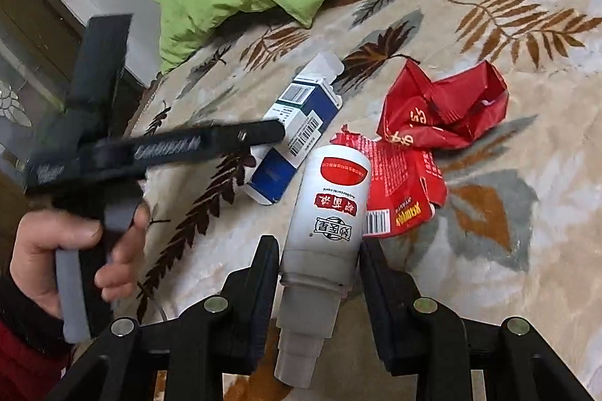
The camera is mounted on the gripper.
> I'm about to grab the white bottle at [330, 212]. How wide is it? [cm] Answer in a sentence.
I'd estimate 2.8 cm.
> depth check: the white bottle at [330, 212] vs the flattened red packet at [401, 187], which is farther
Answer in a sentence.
The flattened red packet is the farther one.
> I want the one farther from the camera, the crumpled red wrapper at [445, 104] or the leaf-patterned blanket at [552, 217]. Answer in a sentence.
The crumpled red wrapper is the farther one.
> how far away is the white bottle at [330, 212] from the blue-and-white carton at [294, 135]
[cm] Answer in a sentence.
That's roughly 14.6 cm.
